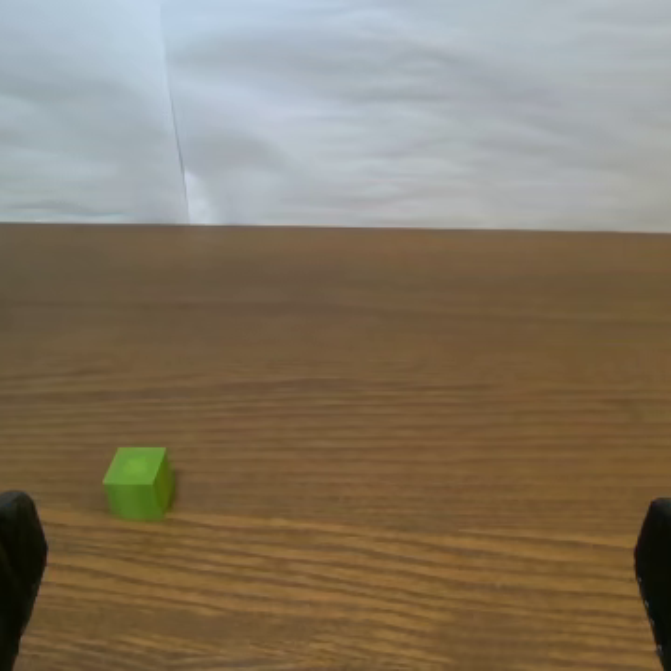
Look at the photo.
Q: will need to grip the green cube at (138, 481), how wide is it
Answer in m.
A: 0.036 meters
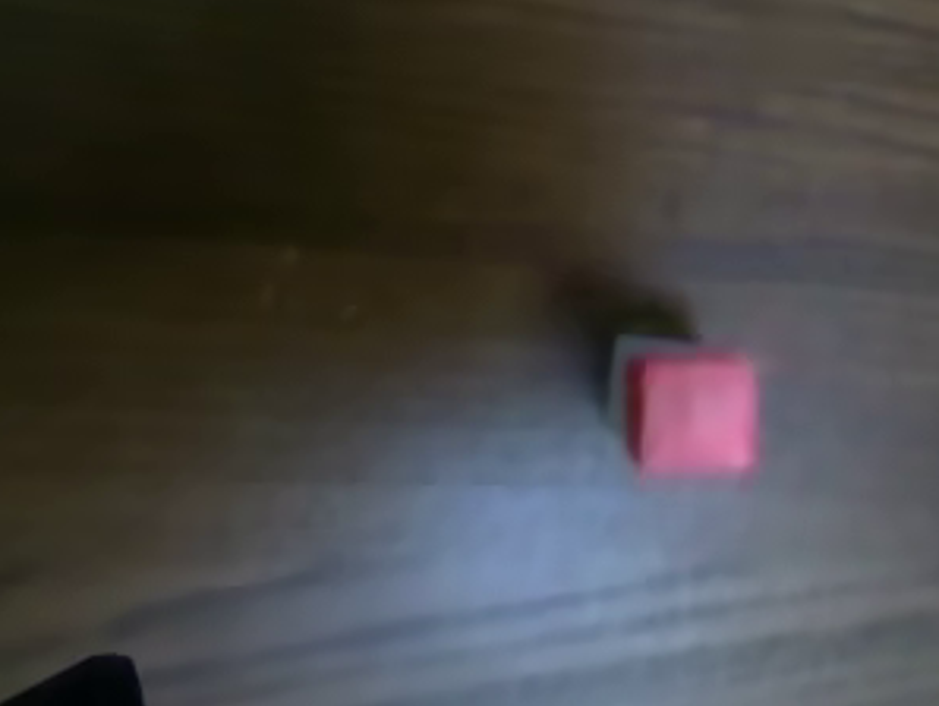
Q: will need to grip the red cube at (694, 411), how wide is it
Answer in m.
A: 0.031 meters
